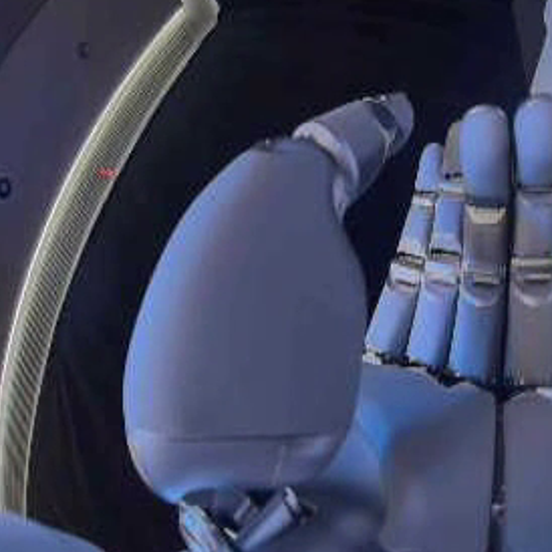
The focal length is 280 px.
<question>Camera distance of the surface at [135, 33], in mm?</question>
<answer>Maybe 1145 mm.</answer>
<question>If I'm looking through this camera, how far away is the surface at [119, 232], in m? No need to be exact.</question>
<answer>Estimated at 1.14 m.</answer>
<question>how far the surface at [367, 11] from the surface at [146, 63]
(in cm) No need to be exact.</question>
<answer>approx 112 cm</answer>
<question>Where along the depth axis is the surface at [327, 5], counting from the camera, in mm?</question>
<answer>About 894 mm from the camera.</answer>
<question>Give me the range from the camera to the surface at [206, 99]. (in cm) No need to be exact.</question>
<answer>Depth: 108 cm.</answer>
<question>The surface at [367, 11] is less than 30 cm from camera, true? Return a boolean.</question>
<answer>False</answer>
